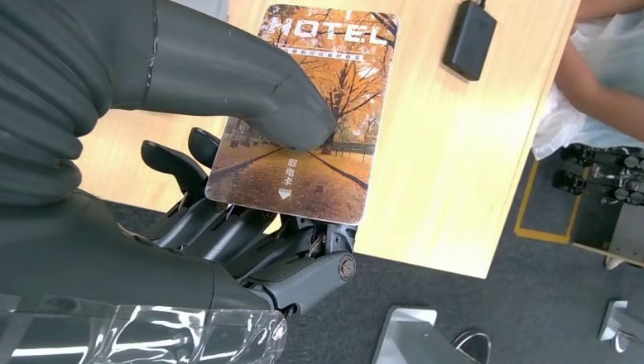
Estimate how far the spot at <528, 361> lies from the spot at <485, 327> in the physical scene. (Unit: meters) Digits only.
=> 0.58
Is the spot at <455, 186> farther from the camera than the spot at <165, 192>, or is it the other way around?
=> spot at <455, 186>
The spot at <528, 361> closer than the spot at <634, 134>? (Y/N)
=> N.
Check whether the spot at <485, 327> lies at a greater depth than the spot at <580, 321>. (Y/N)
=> N.
